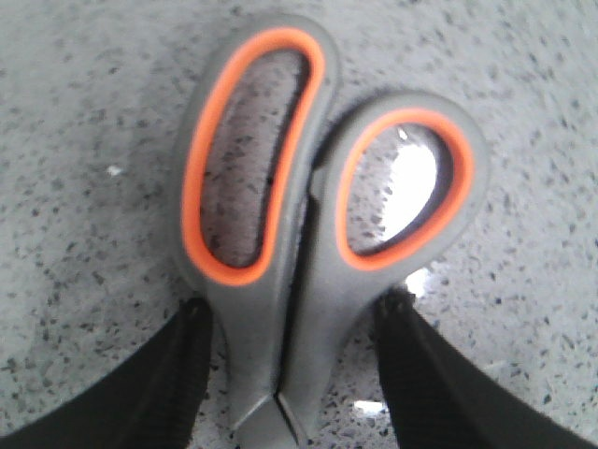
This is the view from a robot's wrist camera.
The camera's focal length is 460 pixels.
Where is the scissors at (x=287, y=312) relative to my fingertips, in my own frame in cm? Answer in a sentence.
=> For the jaws to reach the scissors at (x=287, y=312), they need to travel 0.3 centimeters to the left, 0.7 centimeters up and 0.1 centimeters forward.
